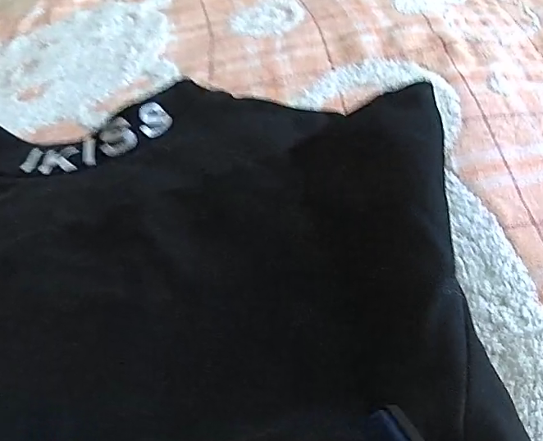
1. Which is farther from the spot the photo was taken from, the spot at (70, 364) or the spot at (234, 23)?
the spot at (234, 23)
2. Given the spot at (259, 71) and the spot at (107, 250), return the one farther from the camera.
the spot at (259, 71)
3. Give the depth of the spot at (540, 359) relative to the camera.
about 16.4 cm
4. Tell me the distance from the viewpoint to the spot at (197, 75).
about 33.5 cm
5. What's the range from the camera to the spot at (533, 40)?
about 32.0 cm
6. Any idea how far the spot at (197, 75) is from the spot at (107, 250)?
about 16.3 cm
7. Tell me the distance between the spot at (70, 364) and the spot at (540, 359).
about 18.3 cm
